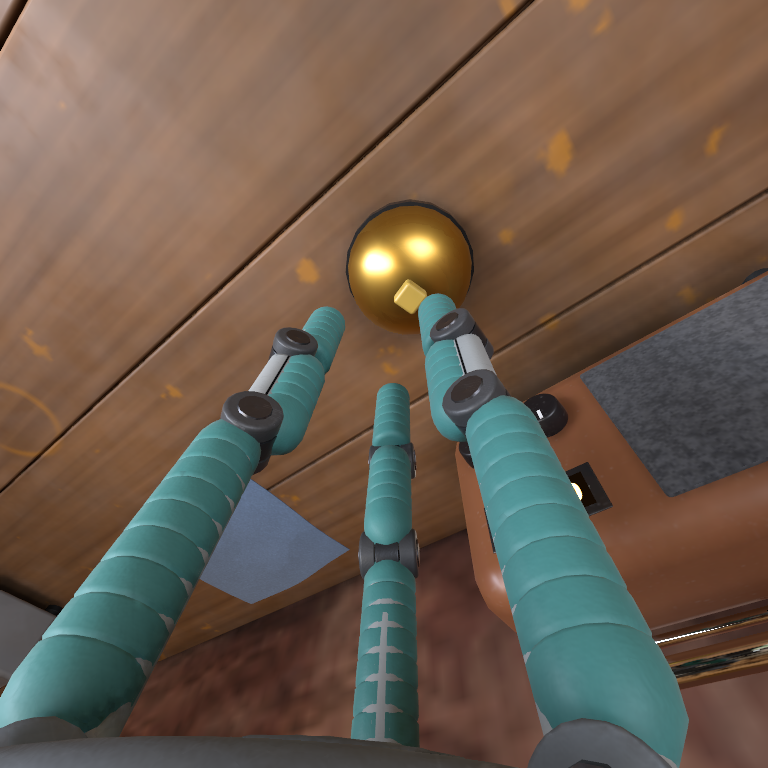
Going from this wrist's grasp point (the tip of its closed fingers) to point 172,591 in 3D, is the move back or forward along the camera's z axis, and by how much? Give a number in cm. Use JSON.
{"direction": "back", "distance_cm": 10.4}

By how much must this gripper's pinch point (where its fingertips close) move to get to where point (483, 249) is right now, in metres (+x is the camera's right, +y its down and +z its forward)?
(0.065, -0.077, 0.091)

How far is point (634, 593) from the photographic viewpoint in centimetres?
19.0

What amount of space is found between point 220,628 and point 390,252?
1.852 feet

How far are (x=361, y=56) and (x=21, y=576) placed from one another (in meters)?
0.67

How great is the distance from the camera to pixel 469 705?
293mm

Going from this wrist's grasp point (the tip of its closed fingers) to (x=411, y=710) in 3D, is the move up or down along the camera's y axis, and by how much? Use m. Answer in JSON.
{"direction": "down", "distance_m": 0.087}

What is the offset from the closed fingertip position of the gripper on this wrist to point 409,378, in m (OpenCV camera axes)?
(0.020, 0.006, 0.145)

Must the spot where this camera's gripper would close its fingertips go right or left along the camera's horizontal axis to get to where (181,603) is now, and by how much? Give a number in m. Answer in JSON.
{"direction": "left", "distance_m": 0.034}

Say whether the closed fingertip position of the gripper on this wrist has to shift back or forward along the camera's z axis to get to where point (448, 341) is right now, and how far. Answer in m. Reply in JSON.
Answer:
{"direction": "back", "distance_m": 0.044}

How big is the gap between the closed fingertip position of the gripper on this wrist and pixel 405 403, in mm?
24

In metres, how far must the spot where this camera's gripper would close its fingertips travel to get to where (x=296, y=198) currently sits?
0.14

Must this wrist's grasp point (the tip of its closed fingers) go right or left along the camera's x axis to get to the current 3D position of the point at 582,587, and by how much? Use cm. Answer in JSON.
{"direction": "right", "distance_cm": 2.4}

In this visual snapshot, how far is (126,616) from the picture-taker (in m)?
0.06

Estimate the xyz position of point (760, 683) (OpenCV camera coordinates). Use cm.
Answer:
(20.3, 16.1, 21.2)

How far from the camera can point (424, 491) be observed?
0.38 meters

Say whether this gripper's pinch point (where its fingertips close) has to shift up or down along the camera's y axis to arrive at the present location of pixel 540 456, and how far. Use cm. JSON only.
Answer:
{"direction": "down", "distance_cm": 2.4}

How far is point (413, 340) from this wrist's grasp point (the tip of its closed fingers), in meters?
0.13

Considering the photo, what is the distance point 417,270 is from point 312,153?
9.6 centimetres

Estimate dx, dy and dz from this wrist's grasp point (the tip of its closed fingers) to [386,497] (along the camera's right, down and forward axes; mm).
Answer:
(1, 48, -37)
